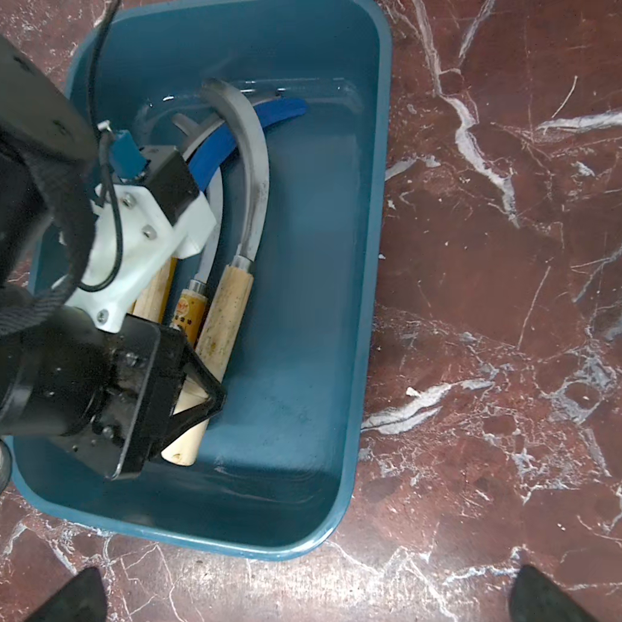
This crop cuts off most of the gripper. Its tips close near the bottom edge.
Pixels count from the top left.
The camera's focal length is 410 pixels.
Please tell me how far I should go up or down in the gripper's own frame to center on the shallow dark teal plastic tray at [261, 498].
Shift 13.6 centimeters down.
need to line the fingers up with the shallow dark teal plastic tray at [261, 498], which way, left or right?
From what I can see, left.
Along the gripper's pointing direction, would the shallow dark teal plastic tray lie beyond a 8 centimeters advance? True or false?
True
